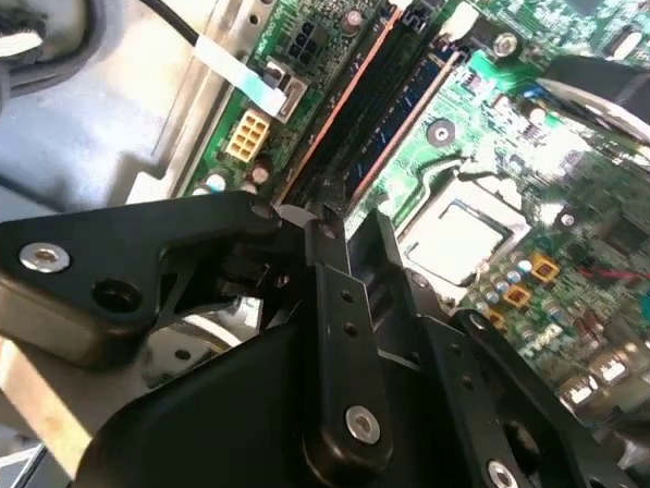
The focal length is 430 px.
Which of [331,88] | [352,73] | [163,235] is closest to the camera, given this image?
[163,235]

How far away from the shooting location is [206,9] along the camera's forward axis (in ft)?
0.551

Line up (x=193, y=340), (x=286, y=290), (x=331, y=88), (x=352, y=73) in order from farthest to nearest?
(x=193, y=340) → (x=331, y=88) → (x=352, y=73) → (x=286, y=290)

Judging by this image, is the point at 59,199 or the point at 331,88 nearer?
the point at 331,88

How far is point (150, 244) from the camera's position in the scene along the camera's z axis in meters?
0.081

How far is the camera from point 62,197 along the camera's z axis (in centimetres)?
21.3

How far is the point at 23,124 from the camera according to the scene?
7.68 inches

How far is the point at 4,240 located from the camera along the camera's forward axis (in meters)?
0.066

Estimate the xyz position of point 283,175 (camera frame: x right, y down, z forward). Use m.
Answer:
(-0.017, -0.028, 0.176)

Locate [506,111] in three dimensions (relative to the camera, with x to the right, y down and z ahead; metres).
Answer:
(0.073, -0.053, 0.170)

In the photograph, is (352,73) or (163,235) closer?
(163,235)

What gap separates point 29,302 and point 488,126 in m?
0.166

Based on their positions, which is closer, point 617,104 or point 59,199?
point 617,104

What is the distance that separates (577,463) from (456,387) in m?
0.026

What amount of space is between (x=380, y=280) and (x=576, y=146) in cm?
11.3

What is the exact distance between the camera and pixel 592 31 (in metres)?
0.154

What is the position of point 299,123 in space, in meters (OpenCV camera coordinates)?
(-0.010, -0.049, 0.173)

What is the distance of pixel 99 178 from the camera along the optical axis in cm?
20.8

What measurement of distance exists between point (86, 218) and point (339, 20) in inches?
4.63

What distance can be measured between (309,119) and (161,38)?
0.070 meters

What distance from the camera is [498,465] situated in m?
0.066

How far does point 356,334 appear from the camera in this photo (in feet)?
0.269

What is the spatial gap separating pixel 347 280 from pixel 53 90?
168mm
